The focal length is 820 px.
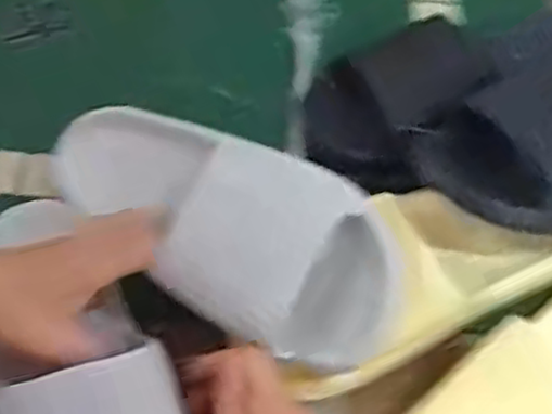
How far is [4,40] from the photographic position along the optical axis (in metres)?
0.72

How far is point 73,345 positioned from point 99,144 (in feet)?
0.53

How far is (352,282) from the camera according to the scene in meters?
0.44

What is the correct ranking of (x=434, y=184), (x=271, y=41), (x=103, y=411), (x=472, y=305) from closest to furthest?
(x=103, y=411)
(x=472, y=305)
(x=434, y=184)
(x=271, y=41)

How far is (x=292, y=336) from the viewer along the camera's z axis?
455 mm

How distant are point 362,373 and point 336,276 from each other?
0.247 ft

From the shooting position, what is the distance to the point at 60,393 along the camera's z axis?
1.376ft

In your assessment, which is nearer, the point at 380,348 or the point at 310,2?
the point at 380,348

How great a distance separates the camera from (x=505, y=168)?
22.06 inches

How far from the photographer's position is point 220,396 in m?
0.41

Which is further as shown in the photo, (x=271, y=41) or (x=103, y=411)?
(x=271, y=41)

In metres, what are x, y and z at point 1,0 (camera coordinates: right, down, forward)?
(-0.247, -0.186, 0.730)

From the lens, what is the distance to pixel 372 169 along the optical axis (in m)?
0.58

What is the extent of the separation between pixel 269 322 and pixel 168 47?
1.160 ft

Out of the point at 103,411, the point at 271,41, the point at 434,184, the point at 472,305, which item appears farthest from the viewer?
the point at 271,41

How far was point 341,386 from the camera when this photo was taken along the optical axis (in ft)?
1.58

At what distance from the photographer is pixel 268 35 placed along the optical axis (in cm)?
69.6

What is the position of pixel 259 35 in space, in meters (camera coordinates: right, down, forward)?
(-0.014, -0.146, 0.703)

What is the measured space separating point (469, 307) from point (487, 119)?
0.417ft

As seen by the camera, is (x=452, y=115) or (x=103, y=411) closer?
(x=103, y=411)

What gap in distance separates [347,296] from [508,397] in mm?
111

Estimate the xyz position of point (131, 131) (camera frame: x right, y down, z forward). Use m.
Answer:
(-0.097, -0.050, 0.546)

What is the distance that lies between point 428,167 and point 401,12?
0.16 meters
